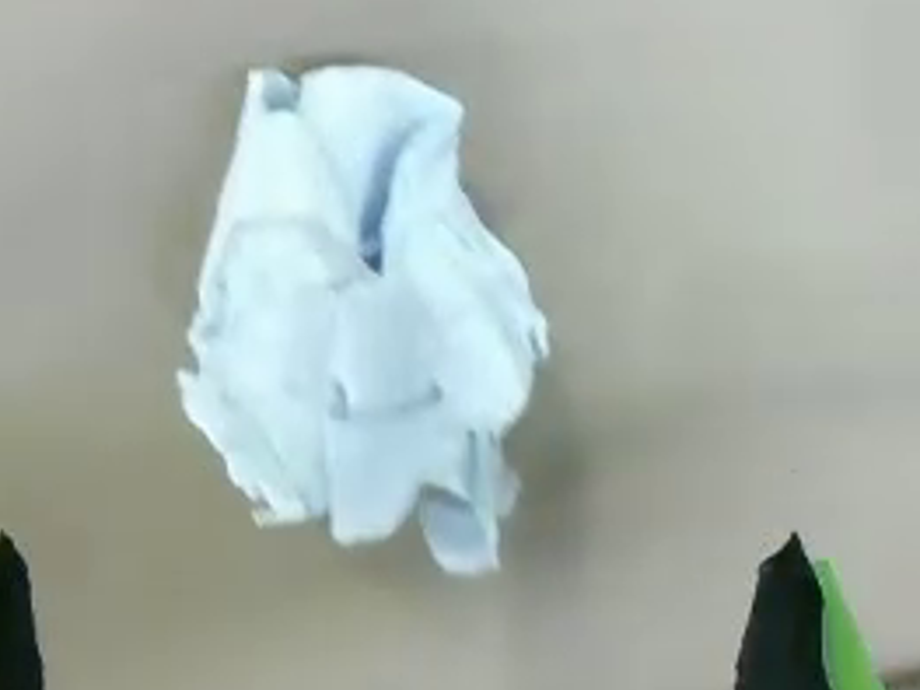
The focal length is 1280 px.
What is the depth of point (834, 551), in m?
0.213
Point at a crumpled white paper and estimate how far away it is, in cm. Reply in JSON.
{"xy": [369, 309], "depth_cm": 15.7}
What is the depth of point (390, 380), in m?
0.160
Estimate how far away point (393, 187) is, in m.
0.173
